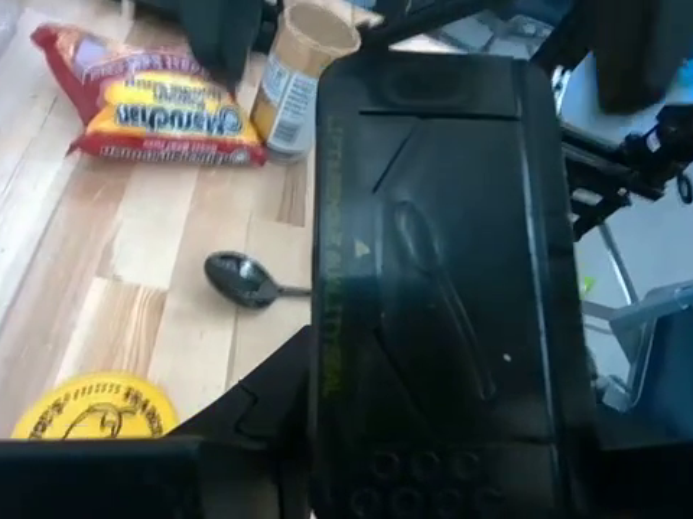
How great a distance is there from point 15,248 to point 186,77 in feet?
0.549

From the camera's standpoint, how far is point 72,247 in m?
0.287

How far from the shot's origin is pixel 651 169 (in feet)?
2.056

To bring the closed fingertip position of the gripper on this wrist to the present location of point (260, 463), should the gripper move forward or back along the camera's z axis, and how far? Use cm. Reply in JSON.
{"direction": "back", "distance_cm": 5.6}

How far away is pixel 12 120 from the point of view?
1.052 feet

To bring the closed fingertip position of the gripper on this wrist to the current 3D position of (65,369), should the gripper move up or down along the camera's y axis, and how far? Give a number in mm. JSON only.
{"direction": "down", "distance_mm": 39}

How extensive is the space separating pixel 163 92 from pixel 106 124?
0.153 ft

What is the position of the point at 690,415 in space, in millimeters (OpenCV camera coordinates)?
(638, 290, 856)

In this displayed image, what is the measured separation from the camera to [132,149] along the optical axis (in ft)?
1.047

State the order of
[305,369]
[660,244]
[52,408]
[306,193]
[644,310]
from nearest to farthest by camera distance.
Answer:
[305,369] → [52,408] → [306,193] → [644,310] → [660,244]

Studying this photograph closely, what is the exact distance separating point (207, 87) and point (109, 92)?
71 mm

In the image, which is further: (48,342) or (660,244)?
(660,244)

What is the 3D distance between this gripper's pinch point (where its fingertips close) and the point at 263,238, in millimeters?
254

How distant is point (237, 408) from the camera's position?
66 mm

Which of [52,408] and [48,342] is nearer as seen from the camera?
[52,408]

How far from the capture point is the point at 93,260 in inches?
11.32

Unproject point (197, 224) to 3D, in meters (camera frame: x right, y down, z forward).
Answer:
(-0.107, -0.025, 0.333)

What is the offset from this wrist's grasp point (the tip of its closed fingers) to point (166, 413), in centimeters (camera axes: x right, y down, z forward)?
(-7.0, 3.1, 4.5)

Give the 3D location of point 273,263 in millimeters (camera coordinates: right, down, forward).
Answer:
(-53, 3, 341)

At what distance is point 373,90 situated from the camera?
59 millimetres

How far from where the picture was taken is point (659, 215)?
2462mm

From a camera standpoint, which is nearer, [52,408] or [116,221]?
[52,408]

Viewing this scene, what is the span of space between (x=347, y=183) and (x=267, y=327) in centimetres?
26.5

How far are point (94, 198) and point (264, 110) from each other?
0.466ft

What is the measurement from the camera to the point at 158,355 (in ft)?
0.889

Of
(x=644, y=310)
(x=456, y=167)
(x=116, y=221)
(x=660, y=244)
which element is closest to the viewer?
(x=456, y=167)
